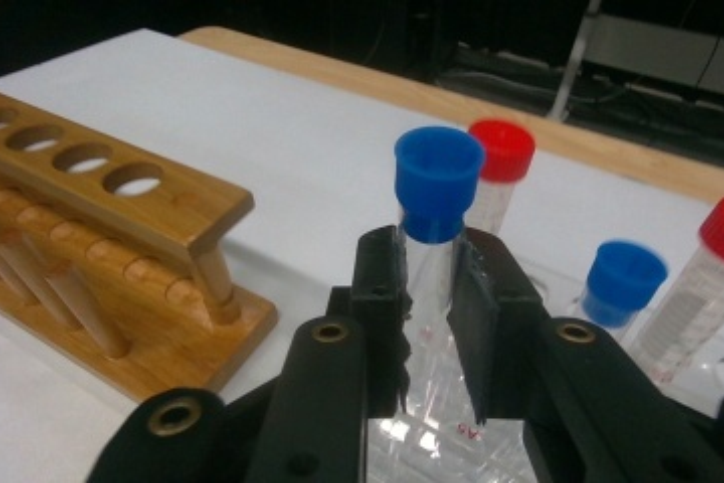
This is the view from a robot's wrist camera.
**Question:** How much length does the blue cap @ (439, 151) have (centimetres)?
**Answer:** 1.9

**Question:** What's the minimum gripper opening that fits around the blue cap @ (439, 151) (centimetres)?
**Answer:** 1.2

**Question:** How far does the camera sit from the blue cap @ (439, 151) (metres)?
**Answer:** 0.068

